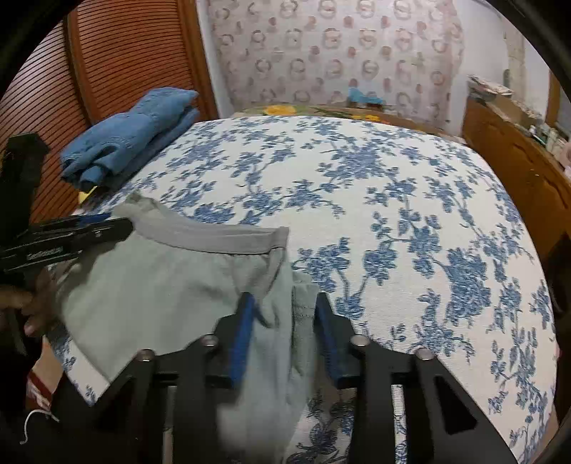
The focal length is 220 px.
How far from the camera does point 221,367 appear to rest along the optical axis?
0.063 m

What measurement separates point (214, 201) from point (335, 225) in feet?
0.374

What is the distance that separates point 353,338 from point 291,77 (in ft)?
6.933

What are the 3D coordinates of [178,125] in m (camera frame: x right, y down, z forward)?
(-0.198, -0.224, 0.340)

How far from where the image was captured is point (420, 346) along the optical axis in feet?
0.331

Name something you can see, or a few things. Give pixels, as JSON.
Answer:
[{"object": "slatted wooden door", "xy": [107, 71]}]

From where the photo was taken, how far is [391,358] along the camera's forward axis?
2.54 inches

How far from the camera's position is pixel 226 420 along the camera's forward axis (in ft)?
0.262

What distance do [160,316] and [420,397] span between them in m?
0.142

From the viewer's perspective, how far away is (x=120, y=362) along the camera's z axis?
0.097 m

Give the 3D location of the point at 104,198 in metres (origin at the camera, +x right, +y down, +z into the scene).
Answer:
(-0.276, -0.069, 0.252)

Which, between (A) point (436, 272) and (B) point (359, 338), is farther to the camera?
(A) point (436, 272)

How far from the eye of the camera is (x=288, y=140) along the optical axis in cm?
27.3

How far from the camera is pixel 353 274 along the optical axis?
13.8 centimetres

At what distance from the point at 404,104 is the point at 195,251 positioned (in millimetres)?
2044

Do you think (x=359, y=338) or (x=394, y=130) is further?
(x=394, y=130)

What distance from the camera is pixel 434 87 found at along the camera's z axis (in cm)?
115.0

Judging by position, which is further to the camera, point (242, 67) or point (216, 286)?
point (242, 67)
